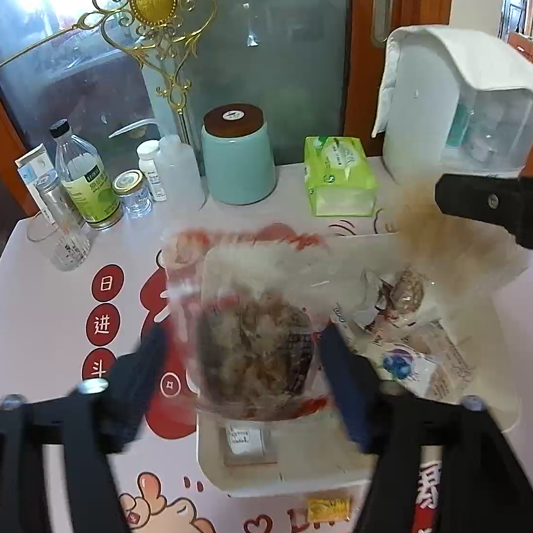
Which side of the green tissue pack at 338,177, right or left in the image, would need padding to protect it from a sideways knock against the teal jar at 238,158?
Options: right | left
Answer:
left
With a horizontal ruler's zero at the left edge of the photo, which has the larger reading, the teal jar at 238,158 or the blueberry packet at 400,360?
Options: the blueberry packet | the teal jar
Answer:
the blueberry packet
With two side-by-side cameras at this spot, which would have the bigger pixel offset between views: the blueberry packet at 400,360 or the green tissue pack at 338,177?
Options: the green tissue pack | the blueberry packet
Answer:
the blueberry packet
